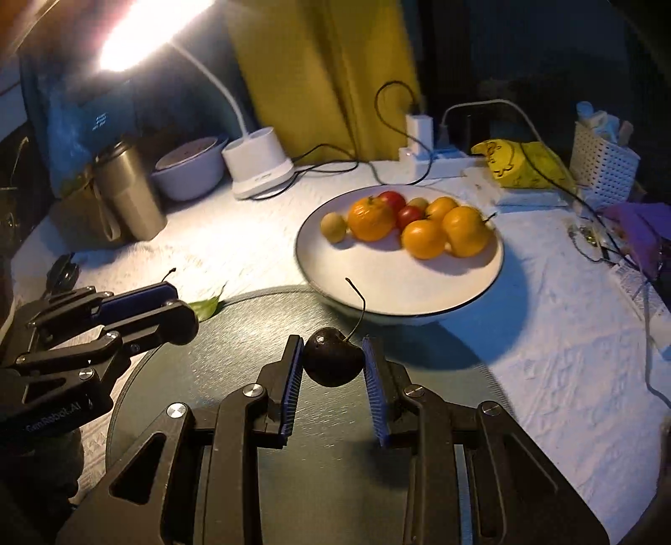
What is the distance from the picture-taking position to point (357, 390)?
5.99 inches

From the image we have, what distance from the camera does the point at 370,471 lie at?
0.12 metres

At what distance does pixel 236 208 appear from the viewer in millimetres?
347

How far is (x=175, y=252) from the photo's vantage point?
29.4 centimetres

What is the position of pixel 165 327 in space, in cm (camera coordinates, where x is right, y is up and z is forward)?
(-8.5, -2.7, 11.0)

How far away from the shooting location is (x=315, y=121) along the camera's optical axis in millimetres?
357

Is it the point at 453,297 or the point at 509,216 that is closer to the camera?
the point at 453,297

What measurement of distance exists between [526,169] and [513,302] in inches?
6.93

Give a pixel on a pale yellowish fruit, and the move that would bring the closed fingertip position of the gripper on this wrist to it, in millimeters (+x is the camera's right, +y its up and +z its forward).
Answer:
(334, 227), offset (0, 80, 106)

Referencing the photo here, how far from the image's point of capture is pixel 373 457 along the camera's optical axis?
12.1 cm

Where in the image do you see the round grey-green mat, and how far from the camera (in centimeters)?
(332, 461), 12.2 centimeters

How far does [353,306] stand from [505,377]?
0.12 metres

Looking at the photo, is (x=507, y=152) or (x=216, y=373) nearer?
(x=216, y=373)

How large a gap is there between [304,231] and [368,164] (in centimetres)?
22.4

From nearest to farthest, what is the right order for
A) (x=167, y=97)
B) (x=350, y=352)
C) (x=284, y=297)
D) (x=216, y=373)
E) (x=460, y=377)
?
1. (x=350, y=352)
2. (x=460, y=377)
3. (x=216, y=373)
4. (x=284, y=297)
5. (x=167, y=97)

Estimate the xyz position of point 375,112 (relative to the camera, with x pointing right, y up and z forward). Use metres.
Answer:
(0.064, 0.243, 0.331)

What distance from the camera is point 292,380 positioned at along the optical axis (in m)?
0.09

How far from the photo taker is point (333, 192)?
33.7cm

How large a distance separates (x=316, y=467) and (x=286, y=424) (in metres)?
0.08

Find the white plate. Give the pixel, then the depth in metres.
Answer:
[378,289], 0.202 metres
